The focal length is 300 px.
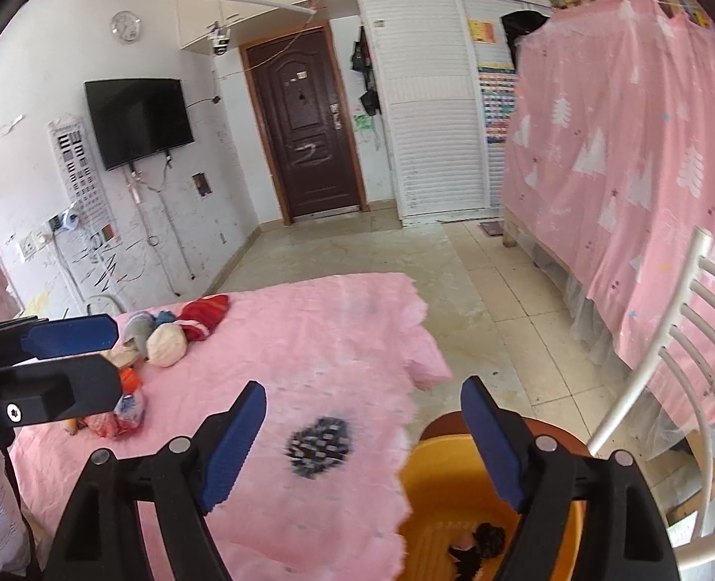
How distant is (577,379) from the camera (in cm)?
93.9

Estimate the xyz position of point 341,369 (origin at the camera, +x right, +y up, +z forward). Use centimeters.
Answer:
(-1.3, -6.6, 24.4)

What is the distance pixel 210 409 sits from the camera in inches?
9.01

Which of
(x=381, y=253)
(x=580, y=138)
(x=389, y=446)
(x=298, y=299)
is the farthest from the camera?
(x=381, y=253)

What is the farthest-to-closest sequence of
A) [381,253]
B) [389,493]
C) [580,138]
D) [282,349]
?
1. [381,253]
2. [580,138]
3. [282,349]
4. [389,493]

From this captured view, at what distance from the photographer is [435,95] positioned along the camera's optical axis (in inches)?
73.64

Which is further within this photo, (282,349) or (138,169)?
(138,169)

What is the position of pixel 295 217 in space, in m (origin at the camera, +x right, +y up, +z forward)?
(-0.655, 0.777, 3.068)

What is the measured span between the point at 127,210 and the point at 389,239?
1.846 m

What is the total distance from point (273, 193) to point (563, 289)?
270.0 cm

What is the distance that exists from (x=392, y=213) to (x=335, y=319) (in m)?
2.619

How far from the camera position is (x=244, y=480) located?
16.7cm

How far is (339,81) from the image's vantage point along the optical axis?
2.297 meters

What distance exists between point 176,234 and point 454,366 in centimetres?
180.9

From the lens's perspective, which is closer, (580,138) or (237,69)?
(580,138)

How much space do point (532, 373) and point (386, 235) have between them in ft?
5.281

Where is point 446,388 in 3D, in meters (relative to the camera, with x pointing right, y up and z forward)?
(0.343, -0.375, 1.083)

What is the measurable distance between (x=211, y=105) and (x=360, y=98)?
1.354 meters

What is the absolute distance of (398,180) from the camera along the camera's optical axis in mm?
2282

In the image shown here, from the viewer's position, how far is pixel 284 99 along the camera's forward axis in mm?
2436

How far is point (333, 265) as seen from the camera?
6.902 ft

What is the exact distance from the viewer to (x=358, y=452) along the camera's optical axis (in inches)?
6.47
